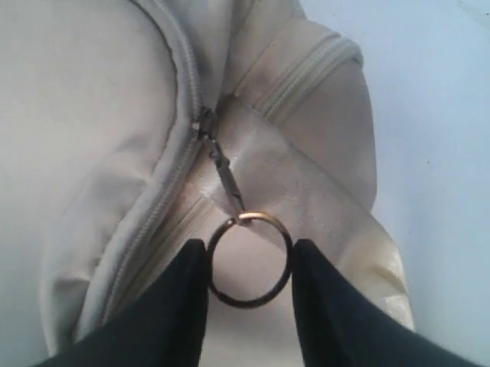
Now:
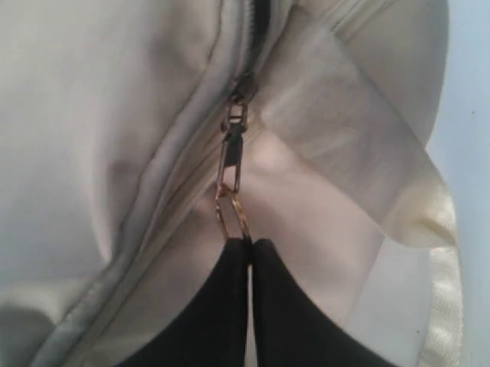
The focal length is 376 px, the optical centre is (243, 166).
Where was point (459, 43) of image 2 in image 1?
[408, 100]
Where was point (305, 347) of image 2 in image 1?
on the gripper
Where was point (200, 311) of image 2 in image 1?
on the gripper
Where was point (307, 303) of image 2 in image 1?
on the gripper
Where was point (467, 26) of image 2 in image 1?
[414, 84]
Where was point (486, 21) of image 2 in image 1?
[431, 78]
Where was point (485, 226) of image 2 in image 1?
[450, 272]
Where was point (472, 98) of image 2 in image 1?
[424, 149]
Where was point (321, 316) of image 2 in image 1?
on the gripper
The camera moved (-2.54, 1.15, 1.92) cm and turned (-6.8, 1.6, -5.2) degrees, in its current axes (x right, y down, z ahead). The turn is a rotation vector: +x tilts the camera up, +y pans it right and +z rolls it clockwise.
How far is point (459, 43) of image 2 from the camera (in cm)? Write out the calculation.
Same point in image 1: (408, 100)
Lens distortion: small
With the camera's turn undone = (408, 100) rotated by (6.8, -1.6, 5.2) degrees = (407, 69)
Disparity in x = 407 - 459 = -52 px
Pixels from centre = 407 - 243 = 164 px
Depth = (focal length * move right - pixels from centre * move ahead) / disparity = (376 * (-2.54) - 164 * 1.92) / (-52) = (-955.04 - 314.88) / (-52) = -1269.92 / (-52) = 24.4 cm
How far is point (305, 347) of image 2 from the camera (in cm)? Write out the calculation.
Same point in image 1: it moves with the camera, so can't triangulate
Depth by eye ≈ 6.4 cm
